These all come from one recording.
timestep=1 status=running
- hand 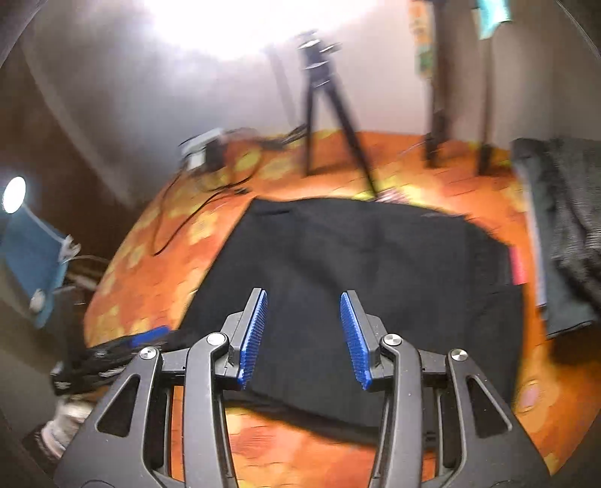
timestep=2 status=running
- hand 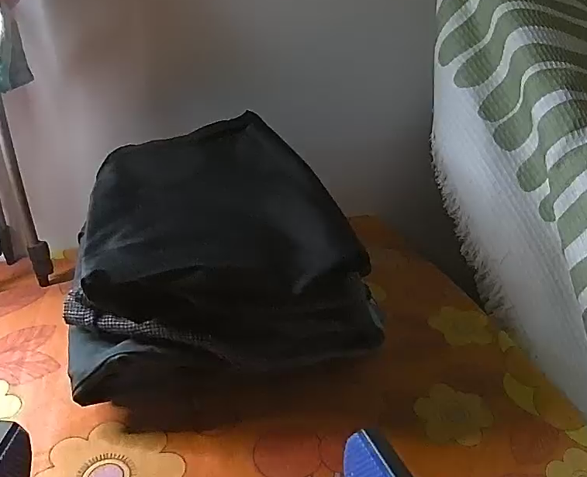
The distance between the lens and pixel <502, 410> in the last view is 0.341 m.
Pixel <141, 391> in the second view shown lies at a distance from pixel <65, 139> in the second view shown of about 0.344 m.
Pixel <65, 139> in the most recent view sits 0.522 m from the camera.
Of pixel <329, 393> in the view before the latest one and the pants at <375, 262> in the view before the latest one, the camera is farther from the pants at <375, 262> in the view before the latest one.
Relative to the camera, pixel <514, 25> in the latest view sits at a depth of 0.462 m.
